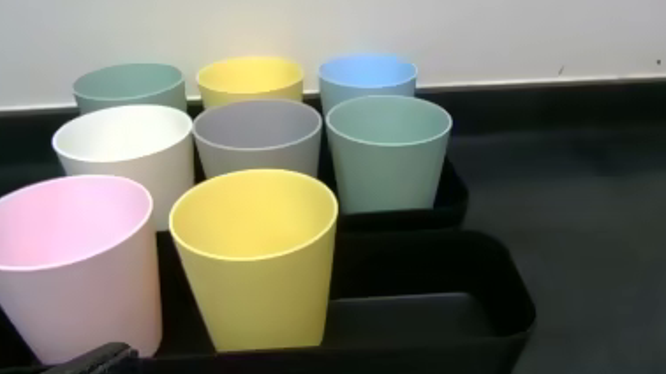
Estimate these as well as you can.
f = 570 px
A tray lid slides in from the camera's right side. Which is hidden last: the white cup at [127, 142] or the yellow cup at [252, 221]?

the white cup

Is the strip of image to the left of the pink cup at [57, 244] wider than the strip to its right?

no

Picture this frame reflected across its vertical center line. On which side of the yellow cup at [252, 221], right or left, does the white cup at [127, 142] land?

right

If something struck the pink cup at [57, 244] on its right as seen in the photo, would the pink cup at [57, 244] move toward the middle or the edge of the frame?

the edge

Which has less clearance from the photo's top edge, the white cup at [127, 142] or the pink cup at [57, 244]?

the white cup

